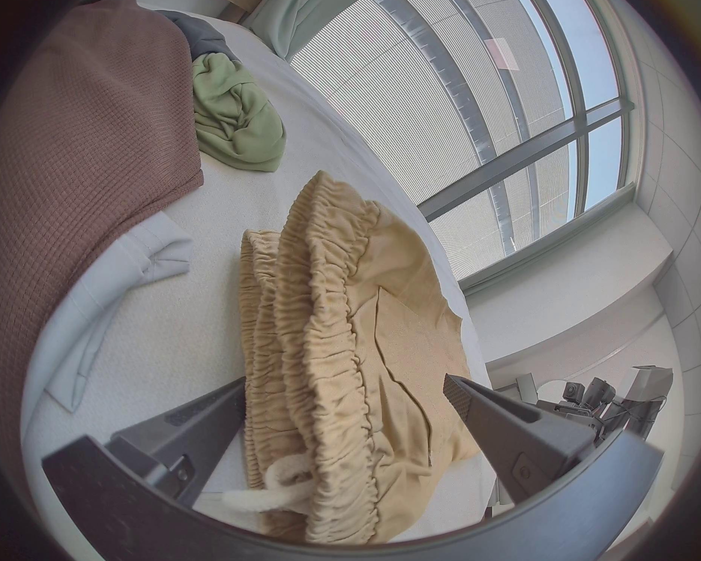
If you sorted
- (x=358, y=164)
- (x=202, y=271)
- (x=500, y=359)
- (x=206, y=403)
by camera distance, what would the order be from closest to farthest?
(x=206, y=403)
(x=202, y=271)
(x=358, y=164)
(x=500, y=359)

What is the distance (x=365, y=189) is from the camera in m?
0.348

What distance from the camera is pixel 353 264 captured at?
0.086m

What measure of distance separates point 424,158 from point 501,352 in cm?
182.3

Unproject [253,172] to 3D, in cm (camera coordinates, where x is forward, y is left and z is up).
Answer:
(13.5, 7.8, 8.7)

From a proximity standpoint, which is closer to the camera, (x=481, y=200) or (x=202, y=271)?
(x=202, y=271)

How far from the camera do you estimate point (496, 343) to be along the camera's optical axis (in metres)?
1.569

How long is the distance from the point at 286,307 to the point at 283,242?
2.5cm

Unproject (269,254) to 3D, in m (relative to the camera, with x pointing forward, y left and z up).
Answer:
(0.085, 0.037, 0.012)

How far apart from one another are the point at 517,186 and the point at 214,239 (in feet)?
6.094

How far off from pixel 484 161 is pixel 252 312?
169.3 centimetres

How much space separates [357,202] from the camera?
7.8 centimetres

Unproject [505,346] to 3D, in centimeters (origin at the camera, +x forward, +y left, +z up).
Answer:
(150.2, -149.1, -62.7)

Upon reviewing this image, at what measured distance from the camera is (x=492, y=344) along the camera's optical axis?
1.594 meters

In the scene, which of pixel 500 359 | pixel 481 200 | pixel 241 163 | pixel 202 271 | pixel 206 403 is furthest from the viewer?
pixel 500 359

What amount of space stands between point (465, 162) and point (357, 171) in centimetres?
125.7

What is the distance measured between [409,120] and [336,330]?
131.4 centimetres

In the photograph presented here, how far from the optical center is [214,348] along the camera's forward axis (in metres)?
0.071

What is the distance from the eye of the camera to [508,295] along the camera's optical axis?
163.5 centimetres

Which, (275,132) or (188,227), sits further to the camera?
(275,132)

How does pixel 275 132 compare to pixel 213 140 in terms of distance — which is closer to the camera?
pixel 213 140

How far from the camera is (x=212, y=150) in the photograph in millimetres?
103

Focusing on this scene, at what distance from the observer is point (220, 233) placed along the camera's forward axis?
95 mm
